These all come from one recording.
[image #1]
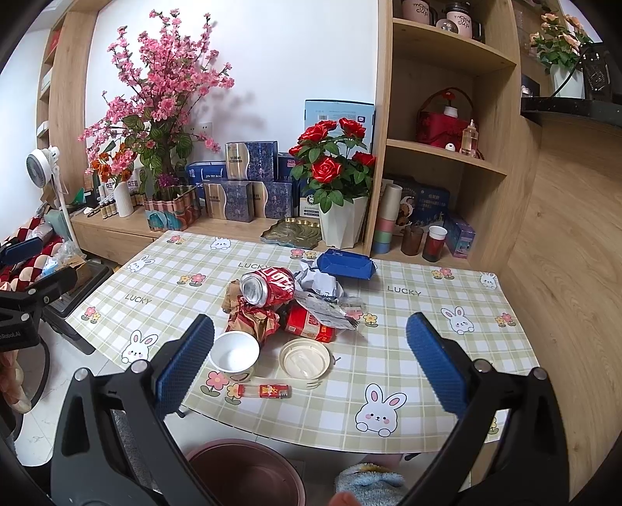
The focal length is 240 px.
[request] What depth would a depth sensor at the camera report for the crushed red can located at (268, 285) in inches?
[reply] 15.9
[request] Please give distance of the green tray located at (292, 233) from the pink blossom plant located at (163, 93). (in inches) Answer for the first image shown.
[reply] 33.2
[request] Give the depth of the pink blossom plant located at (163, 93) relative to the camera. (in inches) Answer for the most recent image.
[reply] 27.8
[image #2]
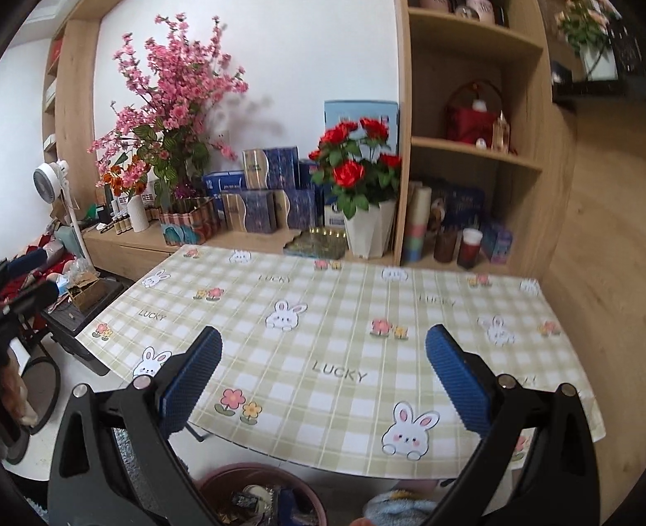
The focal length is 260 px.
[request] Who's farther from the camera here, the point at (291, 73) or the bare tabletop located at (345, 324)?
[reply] point at (291, 73)
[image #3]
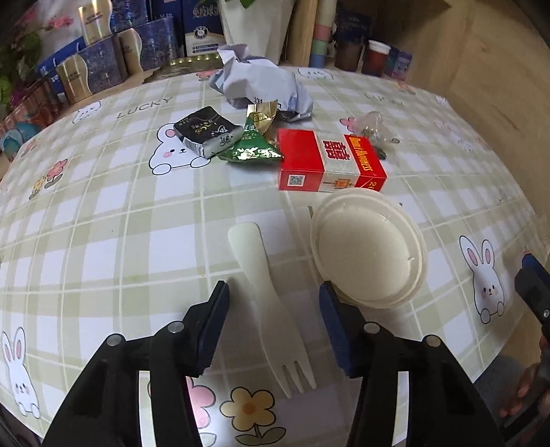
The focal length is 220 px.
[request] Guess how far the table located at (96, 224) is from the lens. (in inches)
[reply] 5.7
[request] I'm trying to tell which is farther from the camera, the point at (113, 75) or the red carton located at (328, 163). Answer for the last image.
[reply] point at (113, 75)
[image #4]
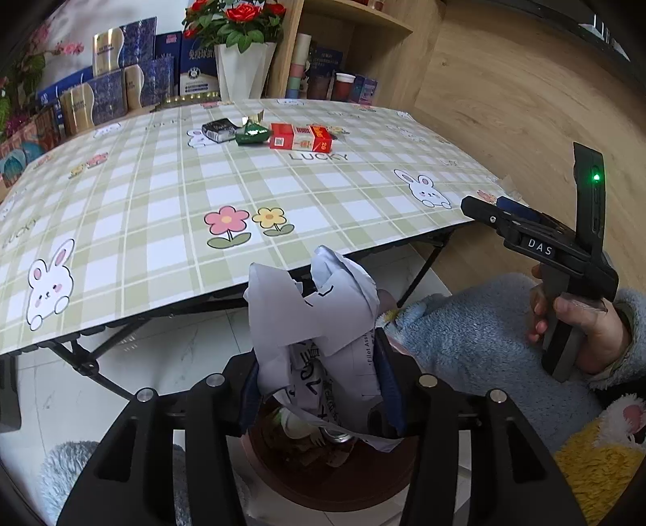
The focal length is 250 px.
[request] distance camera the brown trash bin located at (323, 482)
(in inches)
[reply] 10.9
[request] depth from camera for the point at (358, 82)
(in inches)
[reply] 29.5
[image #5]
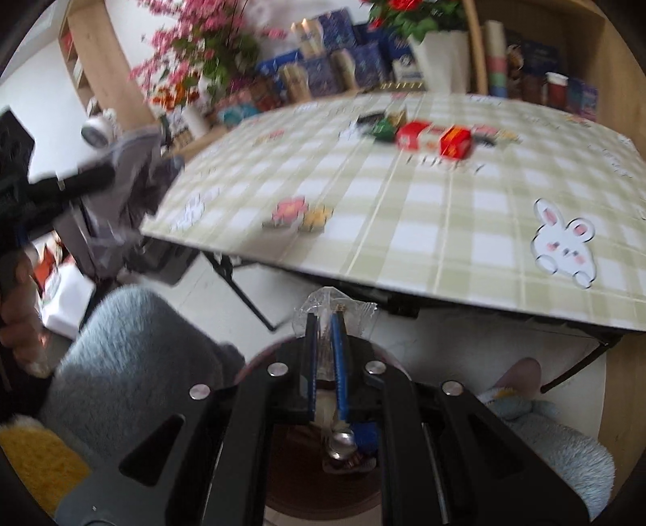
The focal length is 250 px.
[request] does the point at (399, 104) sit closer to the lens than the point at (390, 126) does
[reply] No.
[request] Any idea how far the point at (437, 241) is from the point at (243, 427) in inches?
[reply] 7.1
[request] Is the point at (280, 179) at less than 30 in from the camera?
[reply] Yes.
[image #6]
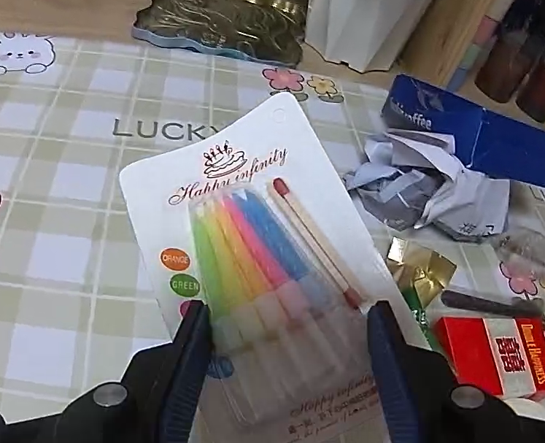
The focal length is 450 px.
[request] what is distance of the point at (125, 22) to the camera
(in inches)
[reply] 19.2
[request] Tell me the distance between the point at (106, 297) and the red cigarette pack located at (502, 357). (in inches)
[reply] 9.4
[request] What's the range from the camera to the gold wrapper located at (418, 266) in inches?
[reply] 10.7
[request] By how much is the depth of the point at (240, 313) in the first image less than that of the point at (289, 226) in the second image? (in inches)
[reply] 23.4
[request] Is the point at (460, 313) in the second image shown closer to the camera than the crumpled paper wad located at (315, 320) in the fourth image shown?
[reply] No.
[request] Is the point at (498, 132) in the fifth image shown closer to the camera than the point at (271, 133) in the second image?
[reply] Yes.
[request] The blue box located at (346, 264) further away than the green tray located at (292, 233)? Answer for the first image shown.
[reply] No.
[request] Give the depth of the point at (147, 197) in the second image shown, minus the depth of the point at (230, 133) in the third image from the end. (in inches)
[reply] 34.9
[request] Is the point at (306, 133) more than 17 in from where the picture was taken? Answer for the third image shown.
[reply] No.
